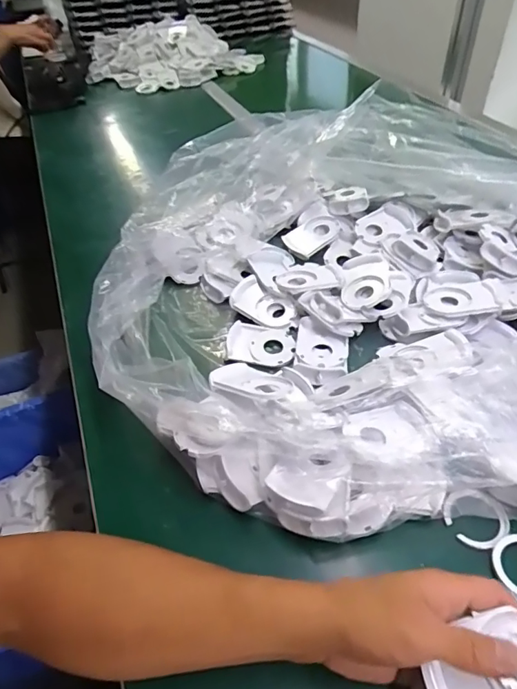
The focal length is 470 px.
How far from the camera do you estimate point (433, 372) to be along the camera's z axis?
0.499 metres

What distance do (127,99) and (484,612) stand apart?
1397mm

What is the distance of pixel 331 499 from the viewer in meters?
0.377

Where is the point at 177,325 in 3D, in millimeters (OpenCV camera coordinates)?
(-102, -24, 593)

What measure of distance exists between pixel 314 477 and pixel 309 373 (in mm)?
145

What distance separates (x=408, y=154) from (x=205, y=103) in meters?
0.837

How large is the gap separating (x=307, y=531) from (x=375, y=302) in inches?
11.13

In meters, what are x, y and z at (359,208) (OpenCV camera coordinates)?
(0.151, -0.204, 0.703)

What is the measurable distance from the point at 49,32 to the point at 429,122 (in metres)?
1.702

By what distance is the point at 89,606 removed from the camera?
1.024 feet

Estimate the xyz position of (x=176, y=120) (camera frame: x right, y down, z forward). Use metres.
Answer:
(-0.236, -0.640, 1.344)

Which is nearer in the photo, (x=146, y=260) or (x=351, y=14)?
(x=146, y=260)

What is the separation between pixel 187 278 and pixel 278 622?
456 mm

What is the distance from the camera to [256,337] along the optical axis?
0.559 m

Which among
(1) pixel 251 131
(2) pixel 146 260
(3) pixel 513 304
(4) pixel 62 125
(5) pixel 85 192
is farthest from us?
(4) pixel 62 125

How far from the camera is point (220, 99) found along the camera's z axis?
135.3cm

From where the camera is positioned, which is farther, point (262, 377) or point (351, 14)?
point (351, 14)

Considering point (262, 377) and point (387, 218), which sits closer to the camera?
point (262, 377)

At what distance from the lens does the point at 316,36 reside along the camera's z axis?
84.51 inches

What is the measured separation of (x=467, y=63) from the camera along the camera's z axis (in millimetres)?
1068

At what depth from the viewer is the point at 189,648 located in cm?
30.5

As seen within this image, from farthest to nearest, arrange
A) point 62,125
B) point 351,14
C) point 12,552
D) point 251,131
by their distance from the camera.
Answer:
point 351,14 → point 62,125 → point 251,131 → point 12,552

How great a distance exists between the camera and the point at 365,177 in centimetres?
74.7
